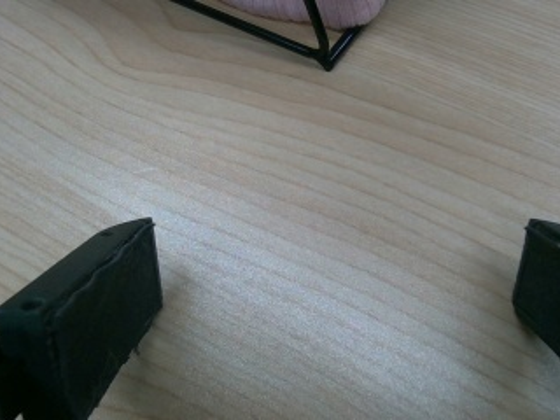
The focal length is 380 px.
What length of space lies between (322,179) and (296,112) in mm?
27

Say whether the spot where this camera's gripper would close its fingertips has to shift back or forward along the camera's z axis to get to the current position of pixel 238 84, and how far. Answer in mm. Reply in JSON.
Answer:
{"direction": "forward", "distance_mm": 21}

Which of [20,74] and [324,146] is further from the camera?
[20,74]

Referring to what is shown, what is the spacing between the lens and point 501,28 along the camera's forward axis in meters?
0.138

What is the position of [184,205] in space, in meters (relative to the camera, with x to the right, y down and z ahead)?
(-0.027, -0.001, 0.112)

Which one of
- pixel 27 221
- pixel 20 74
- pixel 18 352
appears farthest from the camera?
pixel 20 74

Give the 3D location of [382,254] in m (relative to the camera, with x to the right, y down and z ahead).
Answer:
(0.028, 0.012, 0.101)

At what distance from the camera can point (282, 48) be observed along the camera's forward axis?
5.48 inches

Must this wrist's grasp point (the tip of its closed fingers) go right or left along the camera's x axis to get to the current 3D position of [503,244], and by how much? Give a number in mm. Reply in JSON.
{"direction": "right", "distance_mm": 45}

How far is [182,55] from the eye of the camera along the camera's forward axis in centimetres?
14.0

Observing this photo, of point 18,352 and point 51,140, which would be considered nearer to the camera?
point 18,352

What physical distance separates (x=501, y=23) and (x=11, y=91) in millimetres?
180

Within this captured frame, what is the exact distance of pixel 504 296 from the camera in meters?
0.094

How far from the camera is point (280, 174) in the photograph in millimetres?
115

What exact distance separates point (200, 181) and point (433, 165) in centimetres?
7.0

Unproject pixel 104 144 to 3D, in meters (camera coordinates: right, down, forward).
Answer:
(-0.055, -0.021, 0.124)

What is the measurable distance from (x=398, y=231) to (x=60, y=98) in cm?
12.0

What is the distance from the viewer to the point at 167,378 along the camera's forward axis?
91mm

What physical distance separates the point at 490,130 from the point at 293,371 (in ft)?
0.311

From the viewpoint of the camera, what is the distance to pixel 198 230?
0.354ft

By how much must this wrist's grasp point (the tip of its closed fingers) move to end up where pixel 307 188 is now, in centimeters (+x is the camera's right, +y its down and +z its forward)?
(-0.8, -1.3, 0.0)

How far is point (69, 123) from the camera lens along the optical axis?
128 millimetres

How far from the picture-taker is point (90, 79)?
137 mm

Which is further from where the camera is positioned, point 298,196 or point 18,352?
point 298,196

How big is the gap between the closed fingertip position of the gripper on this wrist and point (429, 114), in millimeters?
51

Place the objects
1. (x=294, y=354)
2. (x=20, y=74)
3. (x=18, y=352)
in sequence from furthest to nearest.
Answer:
1. (x=20, y=74)
2. (x=294, y=354)
3. (x=18, y=352)

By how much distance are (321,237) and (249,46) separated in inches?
3.16
